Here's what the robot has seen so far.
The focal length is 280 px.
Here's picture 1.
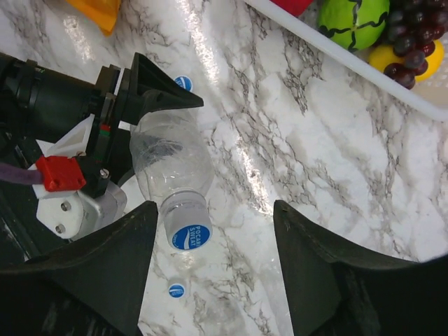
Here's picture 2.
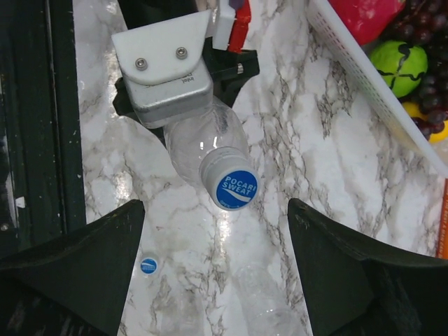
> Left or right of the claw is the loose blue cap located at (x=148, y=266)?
left
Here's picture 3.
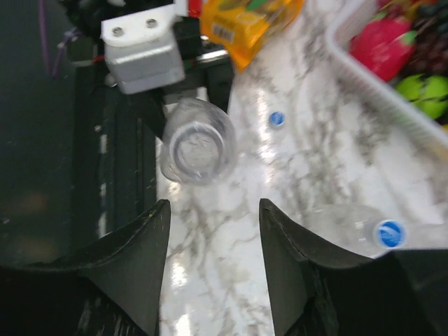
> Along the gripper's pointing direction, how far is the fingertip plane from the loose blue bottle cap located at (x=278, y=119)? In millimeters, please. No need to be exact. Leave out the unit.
303
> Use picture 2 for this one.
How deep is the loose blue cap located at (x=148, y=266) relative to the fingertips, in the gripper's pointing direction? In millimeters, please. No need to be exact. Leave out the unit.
78
